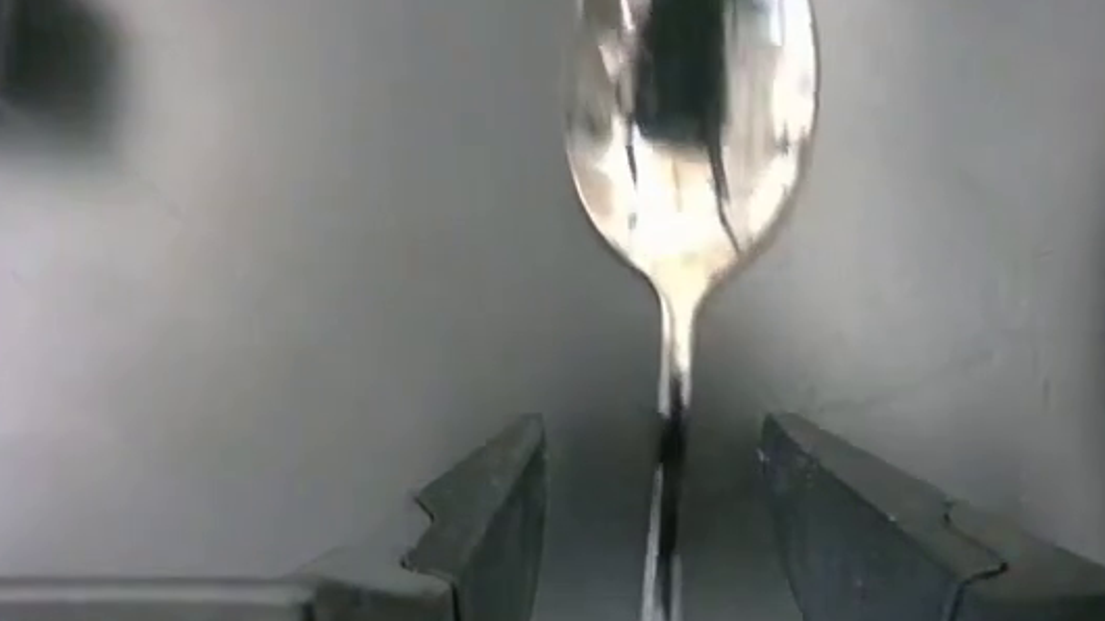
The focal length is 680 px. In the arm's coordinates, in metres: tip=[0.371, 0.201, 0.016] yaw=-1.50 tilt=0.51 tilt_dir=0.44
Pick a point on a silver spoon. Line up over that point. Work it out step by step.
Silver spoon: pixel (689, 71)
Going straight down, the gripper lands at: (666, 436)
Offset right in the image ≈ 0.006 m
Offset up in the image ≈ 0.067 m
Image right, in the arm's axes = (cos(yaw), sin(yaw)) = (cos(-1.50), sin(-1.50)) = (0.071, -0.997)
Image up, in the arm's axes = (-sin(yaw), cos(yaw)) = (0.997, 0.071)
Move = offset right · image right + offset up · image up = 0.006 · (0.071, -0.997) + 0.067 · (0.997, 0.071) = (0.067, -0.001) m
Goal = tip + move = (0.371, 0.201) + (0.067, -0.001) = (0.438, 0.200) m
Length of the move = √(0.067² + (-0.001)²) = 0.067 m
Lined up to begin with (within 0.02 m)? 0.067 ≥ 0.02, so no
